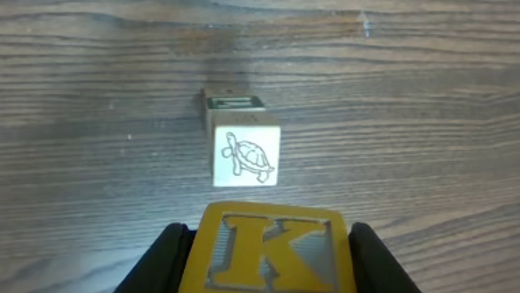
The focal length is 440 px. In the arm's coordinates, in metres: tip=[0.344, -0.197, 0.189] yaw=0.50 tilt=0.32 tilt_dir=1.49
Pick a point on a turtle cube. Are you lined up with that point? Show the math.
Turtle cube: at (247, 131)
Spot straight below the gripper: (251, 250)
Gap right in the image ~ 0.016 m
Gap up in the image ~ -0.004 m
Image right, in the arm's axes = (cos(yaw), sin(yaw)) = (cos(0.50), sin(0.50)) = (0.878, 0.479)
Image up, in the arm's axes = (-sin(yaw), cos(yaw)) = (-0.479, 0.878)
Move = gap right * image right + gap up * image up = 0.016 * (0.878, 0.479) + (-0.004) * (-0.479, 0.878) = (0.016, 0.004) m
Target = tip + move = (0.344, -0.197) + (0.016, 0.004) = (0.360, -0.193) m
Length of the move = sqrt(0.016**2 + 0.004**2) = 0.016 m
Lined up (within 0.02 m)? 0.016 < 0.02, so yes
